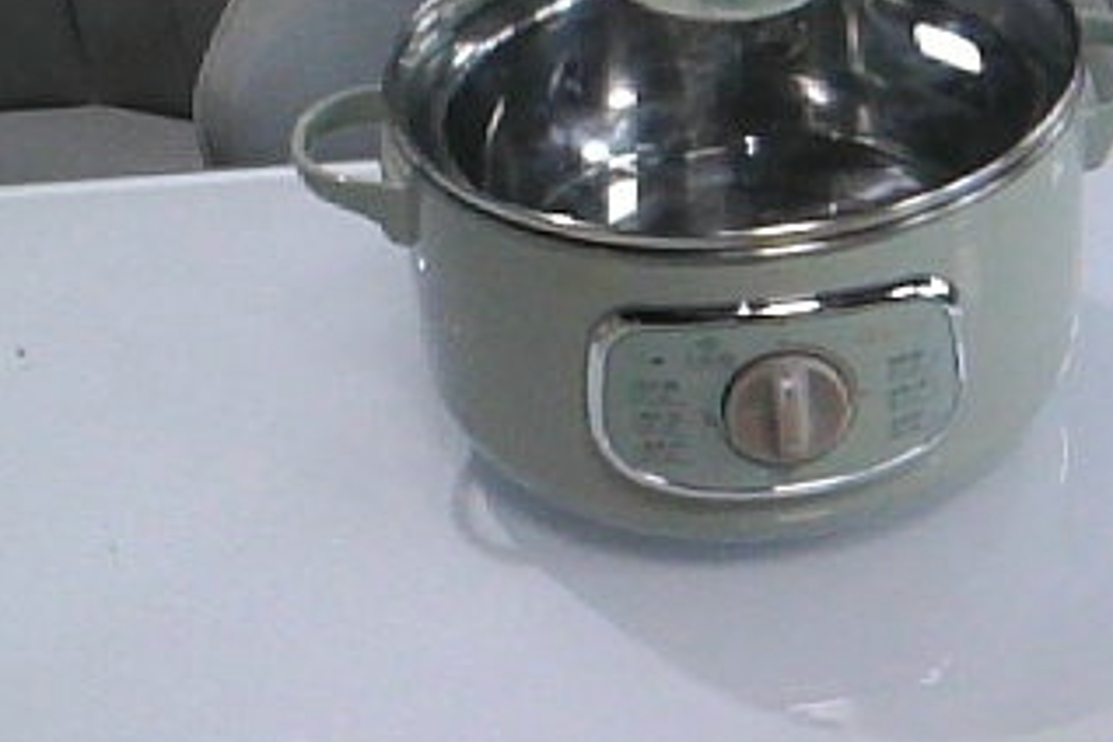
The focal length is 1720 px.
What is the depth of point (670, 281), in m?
0.51
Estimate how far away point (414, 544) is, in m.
0.62
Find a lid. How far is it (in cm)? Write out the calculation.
Position in the image: (813, 26)
Opposite edges: (397, 59), (1079, 59)
Span in the image = 1079 - 397 = 682 px
Real span ≈ 23.3 cm
Depth = focal length * real span / span in the image = 1720 * 23.3 / 682 = 58.8 cm
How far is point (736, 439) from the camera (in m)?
0.54
